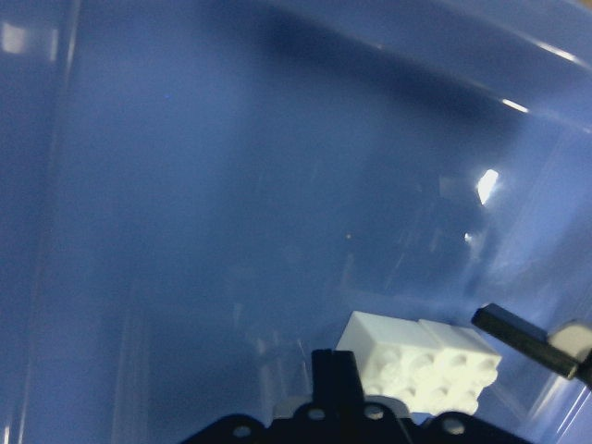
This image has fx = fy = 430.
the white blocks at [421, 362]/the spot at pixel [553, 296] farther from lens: the spot at pixel [553, 296]
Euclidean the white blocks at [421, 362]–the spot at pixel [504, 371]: 0.083 m
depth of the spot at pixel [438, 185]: 0.156 m
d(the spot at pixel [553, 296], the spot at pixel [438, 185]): 0.097 m
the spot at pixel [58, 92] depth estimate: 0.108 m
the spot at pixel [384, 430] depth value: 0.106 m
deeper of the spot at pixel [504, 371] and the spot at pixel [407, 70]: the spot at pixel [504, 371]
